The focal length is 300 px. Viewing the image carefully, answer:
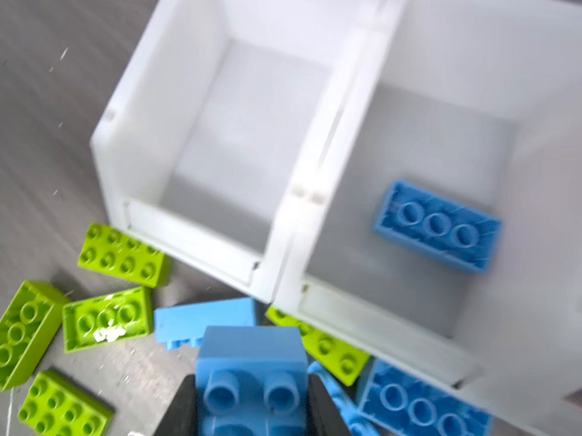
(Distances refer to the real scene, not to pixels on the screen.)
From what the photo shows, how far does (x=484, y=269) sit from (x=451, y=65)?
116 mm

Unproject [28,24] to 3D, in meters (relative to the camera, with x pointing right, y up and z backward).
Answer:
(-0.256, 0.177, -0.263)

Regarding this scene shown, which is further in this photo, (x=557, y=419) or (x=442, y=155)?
(x=442, y=155)

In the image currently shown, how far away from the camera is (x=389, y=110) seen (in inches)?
9.05

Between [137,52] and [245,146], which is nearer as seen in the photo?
[137,52]

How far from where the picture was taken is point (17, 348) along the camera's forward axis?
0.194m

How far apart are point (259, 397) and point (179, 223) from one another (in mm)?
123

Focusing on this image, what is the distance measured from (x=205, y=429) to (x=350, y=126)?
0.418 feet

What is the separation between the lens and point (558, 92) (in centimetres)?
19.1

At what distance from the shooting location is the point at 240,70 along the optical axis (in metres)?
0.240

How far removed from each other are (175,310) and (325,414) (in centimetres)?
13.5

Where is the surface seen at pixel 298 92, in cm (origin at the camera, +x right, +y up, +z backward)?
(0.4, 9.1, -23.7)

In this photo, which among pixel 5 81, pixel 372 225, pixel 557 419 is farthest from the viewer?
pixel 5 81

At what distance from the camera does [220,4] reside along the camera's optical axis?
8.20 inches

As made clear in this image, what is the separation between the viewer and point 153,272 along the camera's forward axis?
0.197 meters

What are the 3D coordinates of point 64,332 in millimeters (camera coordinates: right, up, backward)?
(-162, -77, -198)

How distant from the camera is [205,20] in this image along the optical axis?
19.8cm

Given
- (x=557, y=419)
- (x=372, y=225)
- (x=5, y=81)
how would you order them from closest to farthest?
(x=557, y=419)
(x=372, y=225)
(x=5, y=81)

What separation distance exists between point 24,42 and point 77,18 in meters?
0.057

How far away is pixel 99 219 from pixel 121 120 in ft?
0.347

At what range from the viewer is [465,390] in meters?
0.170

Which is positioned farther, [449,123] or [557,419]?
[449,123]

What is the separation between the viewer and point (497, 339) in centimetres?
16.7
